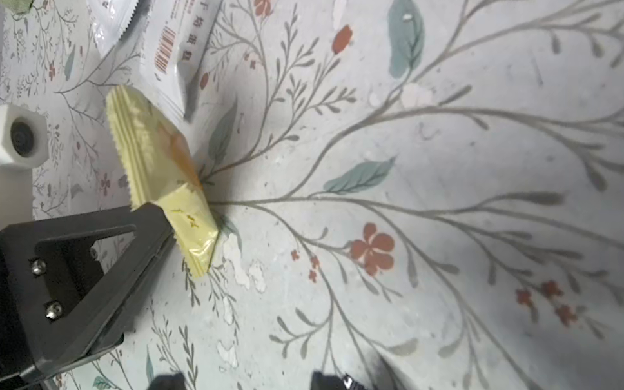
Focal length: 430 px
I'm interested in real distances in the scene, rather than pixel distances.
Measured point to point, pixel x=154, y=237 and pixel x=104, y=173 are 12.1 cm apart.
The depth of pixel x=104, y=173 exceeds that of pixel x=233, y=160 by 9.4 cm.
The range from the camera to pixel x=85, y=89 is 31.0 cm.
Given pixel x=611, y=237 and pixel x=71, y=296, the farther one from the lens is pixel x=71, y=296.
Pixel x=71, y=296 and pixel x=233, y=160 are 9.7 cm apart.
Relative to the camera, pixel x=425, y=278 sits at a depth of 13.4 cm.
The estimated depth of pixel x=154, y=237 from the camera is 19.5 cm.
